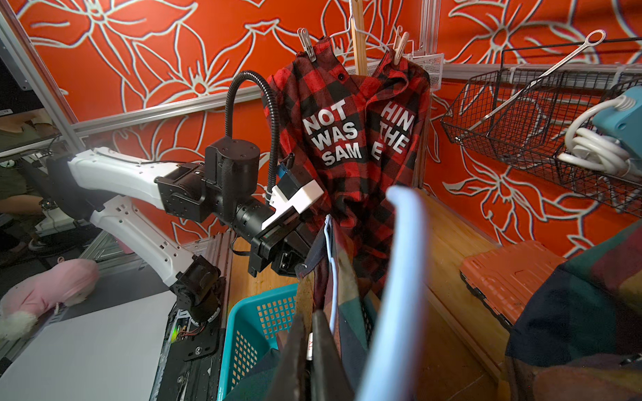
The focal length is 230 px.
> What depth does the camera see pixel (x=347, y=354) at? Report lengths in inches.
About 3.6in
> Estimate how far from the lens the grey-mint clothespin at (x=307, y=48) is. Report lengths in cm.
About 43.7cm
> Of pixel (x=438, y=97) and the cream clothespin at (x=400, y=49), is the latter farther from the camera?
No
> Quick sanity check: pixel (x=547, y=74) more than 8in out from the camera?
Yes
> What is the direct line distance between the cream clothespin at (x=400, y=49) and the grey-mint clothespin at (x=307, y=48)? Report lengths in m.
About 0.200m
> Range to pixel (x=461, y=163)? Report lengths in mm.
About 734mm
